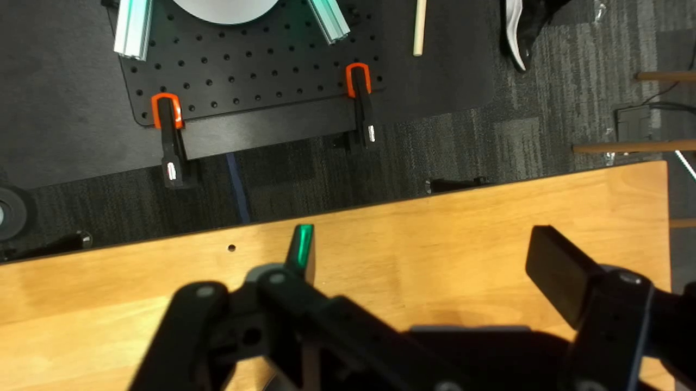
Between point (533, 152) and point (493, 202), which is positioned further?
point (533, 152)

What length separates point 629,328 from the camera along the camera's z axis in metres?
0.087

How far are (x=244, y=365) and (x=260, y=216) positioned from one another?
0.930 metres

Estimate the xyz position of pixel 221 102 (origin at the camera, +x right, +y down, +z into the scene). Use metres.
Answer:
(-0.151, -0.112, 0.473)

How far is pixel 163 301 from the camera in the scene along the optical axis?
479mm

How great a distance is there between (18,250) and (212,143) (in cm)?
122.0

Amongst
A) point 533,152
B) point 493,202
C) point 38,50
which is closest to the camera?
point 38,50

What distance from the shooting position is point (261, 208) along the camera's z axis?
55.69 inches

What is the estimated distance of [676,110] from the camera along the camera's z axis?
1.704m

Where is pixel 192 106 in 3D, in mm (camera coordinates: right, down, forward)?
(-185, -107, 471)

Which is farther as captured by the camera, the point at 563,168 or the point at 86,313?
the point at 563,168

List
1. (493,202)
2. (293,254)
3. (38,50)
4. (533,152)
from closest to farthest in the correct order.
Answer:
(293,254) → (38,50) → (493,202) → (533,152)

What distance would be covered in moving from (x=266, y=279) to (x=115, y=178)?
55.82 inches

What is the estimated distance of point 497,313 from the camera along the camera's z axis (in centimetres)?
56.2

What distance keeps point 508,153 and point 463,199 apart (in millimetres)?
1156

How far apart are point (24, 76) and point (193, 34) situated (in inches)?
7.31

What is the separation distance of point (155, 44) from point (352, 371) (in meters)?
0.480

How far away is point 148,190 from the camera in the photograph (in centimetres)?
133.7

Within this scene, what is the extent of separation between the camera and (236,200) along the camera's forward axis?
1.395 meters

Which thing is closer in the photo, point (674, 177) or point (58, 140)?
point (58, 140)

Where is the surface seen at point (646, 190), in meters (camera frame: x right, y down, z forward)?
(0.442, -0.010, 0.594)

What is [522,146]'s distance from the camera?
1588mm

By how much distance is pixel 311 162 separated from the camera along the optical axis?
4.706 ft
